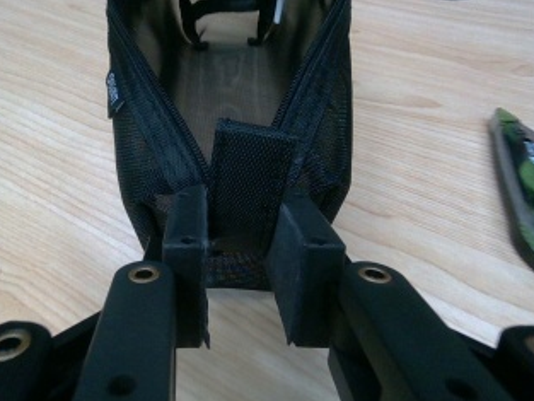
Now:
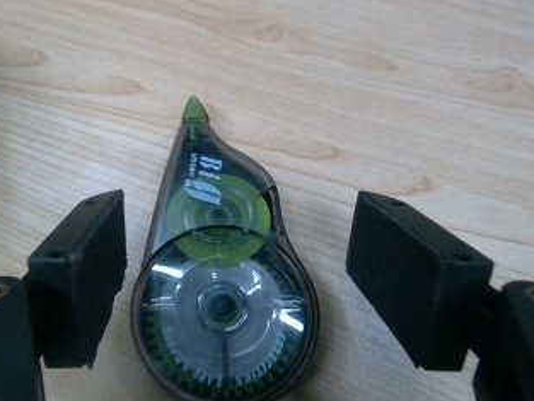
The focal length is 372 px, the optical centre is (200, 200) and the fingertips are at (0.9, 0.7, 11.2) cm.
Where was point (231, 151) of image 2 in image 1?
out of view
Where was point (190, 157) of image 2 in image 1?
[523, 144]
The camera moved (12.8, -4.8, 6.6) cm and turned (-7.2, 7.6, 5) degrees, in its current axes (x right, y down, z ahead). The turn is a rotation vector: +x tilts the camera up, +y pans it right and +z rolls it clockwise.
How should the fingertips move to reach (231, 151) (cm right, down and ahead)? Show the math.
Same point in image 1: out of view, so can't triangulate
Depth ~ 12.3 cm
Right of the camera = (x - centre x) * depth / focal length = (231 - 200) * 12.3 / 372 = 1.0 cm
Down from the camera = (y - centre y) * depth / focal length = (151 - 200) * 12.3 / 372 = -1.6 cm
From the fingertips = (right, down, depth) - fingertips = (1.0, -1.6, 12.3) - (0.9, 0.7, 11.2) = (0.1, -2.3, 1.1) cm
Is that point where the fingertips would close? no
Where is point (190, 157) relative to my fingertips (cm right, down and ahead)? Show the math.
Same point in image 1: (523, 144)
Lens distortion: small
Corrected for the turn = (523, 144) rotated by (7.2, -7.6, -5) degrees = (446, 79)
Parallax in x = 446 - 190 = 256 px
Pixels from centre = 446 - 200 = 246 px
Depth = (focal length * move right - pixels from centre * move ahead) / parallax = (372 * 12.8 - 246 * 6.6) / 256 = (4761.6 - 1623.6) / 256 = 3138 / 256 = 12.3 cm
Right of the camera = (x - centre x) * depth / focal length = (190 - 200) * 12.3 / 372 = -0.3 cm
Down from the camera = (y - centre y) * depth / focal length = (157 - 200) * 12.3 / 372 = -1.4 cm
From the fingertips = (right, down, depth) - fingertips = (-0.3, -1.4, 12.3) - (0.9, 0.7, 11.2) = (-1.2, -2.1, 1.1) cm
Is that point where the fingertips would close? no
